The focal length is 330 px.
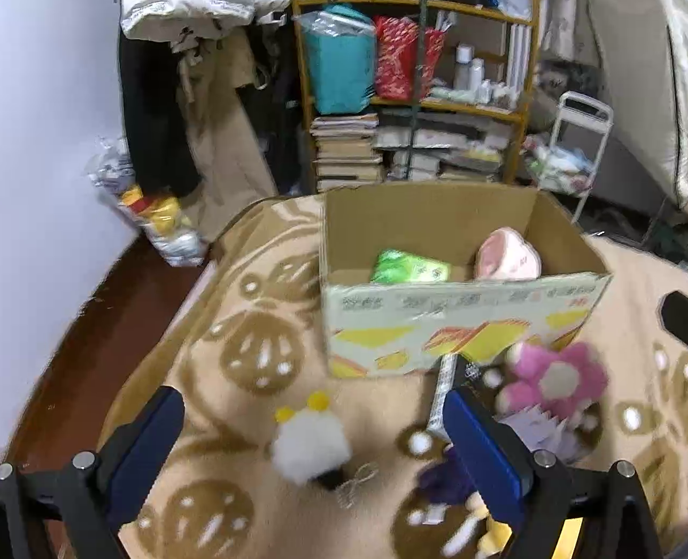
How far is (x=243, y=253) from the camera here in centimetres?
43.1

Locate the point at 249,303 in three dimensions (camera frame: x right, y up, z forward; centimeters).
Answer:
(-10.5, -2.7, 35.5)

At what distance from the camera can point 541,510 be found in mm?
49

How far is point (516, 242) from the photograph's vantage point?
301 millimetres

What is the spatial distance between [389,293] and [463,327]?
73 millimetres

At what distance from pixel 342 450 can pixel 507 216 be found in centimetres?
28.7

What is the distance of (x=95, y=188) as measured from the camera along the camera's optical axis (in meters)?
0.760

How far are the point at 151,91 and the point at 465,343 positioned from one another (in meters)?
0.848

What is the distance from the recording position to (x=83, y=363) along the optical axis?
30.20 inches

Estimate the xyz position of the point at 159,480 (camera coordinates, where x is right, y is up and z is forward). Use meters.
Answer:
(-0.158, -0.175, 0.215)

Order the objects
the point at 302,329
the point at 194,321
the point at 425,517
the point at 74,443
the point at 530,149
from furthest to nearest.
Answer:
1. the point at 530,149
2. the point at 74,443
3. the point at 194,321
4. the point at 302,329
5. the point at 425,517

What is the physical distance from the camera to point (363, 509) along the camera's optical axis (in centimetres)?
20.3

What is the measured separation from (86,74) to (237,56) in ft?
1.510

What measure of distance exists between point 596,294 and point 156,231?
3.492ft

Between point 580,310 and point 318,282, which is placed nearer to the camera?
point 580,310

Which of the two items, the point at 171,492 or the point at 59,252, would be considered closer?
the point at 171,492

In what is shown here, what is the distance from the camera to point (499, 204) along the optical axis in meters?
0.318

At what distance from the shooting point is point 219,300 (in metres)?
0.369

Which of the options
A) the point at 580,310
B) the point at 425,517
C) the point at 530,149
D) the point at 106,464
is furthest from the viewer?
the point at 530,149

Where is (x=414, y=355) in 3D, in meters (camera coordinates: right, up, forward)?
(0.057, -0.060, 0.253)

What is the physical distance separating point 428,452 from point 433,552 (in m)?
0.084

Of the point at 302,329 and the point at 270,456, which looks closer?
the point at 270,456

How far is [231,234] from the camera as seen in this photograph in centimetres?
56.7
